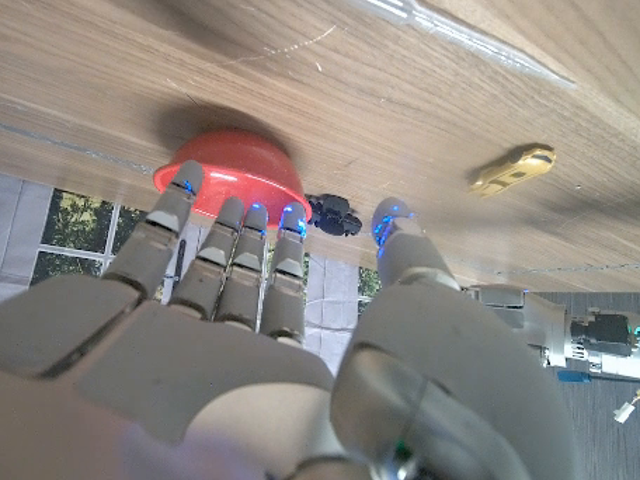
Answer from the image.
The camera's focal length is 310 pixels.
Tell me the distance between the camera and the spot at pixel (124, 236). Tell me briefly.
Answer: Somewhere near 60.0 centimetres.
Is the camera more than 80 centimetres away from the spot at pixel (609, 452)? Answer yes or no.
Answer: yes
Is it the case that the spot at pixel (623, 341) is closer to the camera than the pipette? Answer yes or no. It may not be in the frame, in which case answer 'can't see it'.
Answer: can't see it
